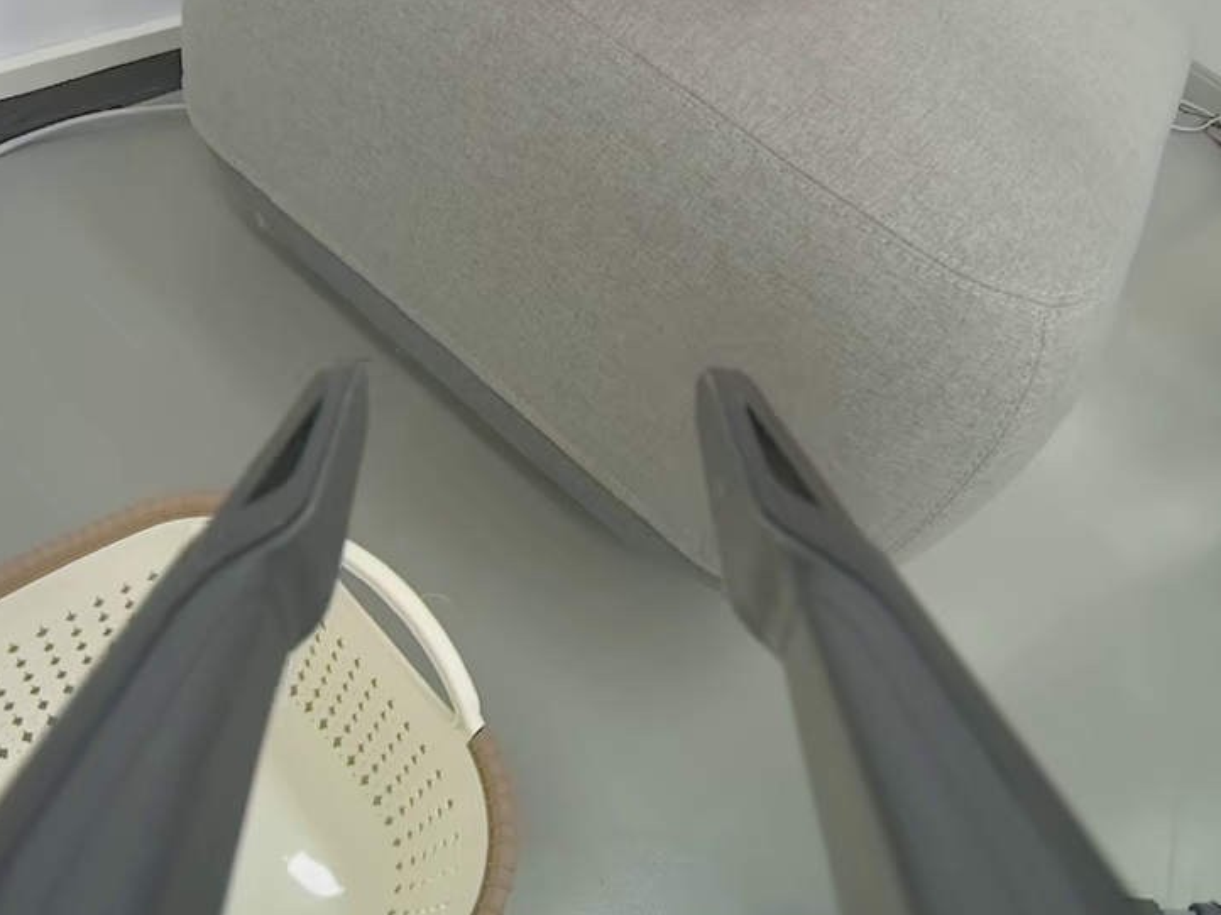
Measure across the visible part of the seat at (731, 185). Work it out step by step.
Real size: about 51.1 cm
Edges: (200, 135), (1144, 224)
Apparent size = sqrt((1144 - 200)^2 + (224 - 135)^2) = 948 px
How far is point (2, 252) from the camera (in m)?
0.530
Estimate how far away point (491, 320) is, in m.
0.430
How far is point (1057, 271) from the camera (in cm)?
32.1
